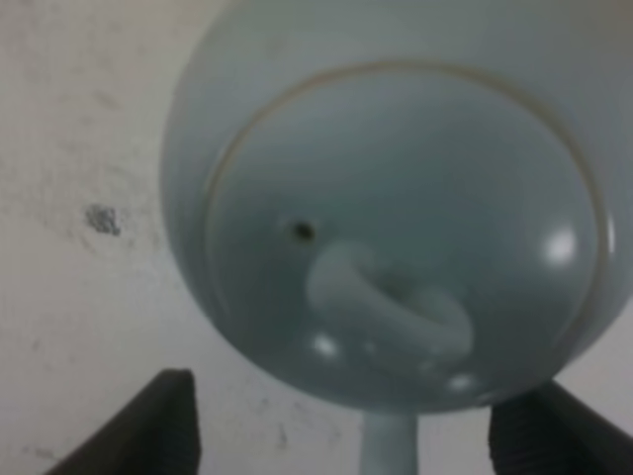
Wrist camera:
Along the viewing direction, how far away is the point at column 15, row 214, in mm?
About 164 millimetres.
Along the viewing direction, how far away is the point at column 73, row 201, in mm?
About 159 millimetres.
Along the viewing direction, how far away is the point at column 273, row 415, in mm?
About 188 millimetres.
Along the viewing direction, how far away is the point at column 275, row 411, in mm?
About 187 millimetres.
